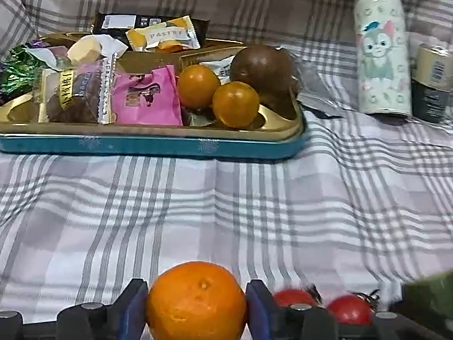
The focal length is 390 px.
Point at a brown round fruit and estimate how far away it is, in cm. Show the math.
Position in the image: (262, 68)
Endpoints: (239, 51), (294, 91)
Size in pixels = √((294 − 239)² + (91 − 51)²) = 68 px
Real size ≈ 6.4 cm
Distance = focal length × real size ÷ size in pixels = 390 × 6.4 ÷ 68 = 36.7 cm
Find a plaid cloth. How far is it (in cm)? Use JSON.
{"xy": [380, 197], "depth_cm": 31.1}
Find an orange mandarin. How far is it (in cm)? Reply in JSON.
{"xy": [196, 310], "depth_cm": 12.7}
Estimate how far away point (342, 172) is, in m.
0.326
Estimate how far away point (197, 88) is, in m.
0.309
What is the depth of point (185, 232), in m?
0.267
